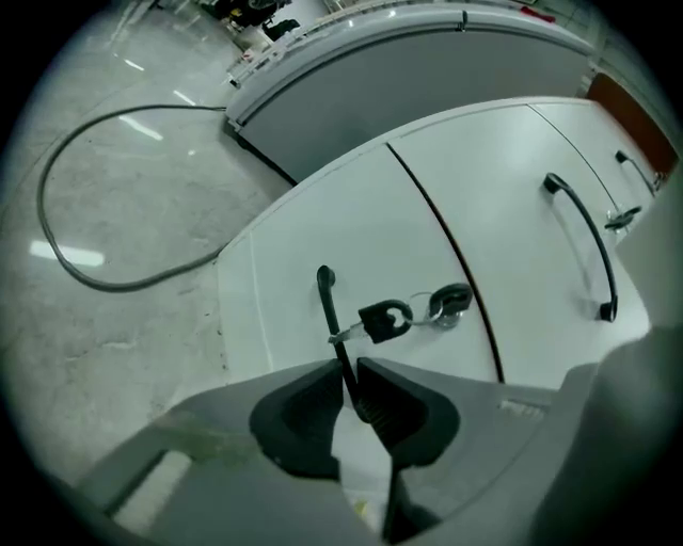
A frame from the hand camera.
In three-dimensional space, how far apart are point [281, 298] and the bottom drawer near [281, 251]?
1.7 in
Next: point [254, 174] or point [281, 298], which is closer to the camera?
point [281, 298]
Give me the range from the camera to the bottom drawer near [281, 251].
5.7 in
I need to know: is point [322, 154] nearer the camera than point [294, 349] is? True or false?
false
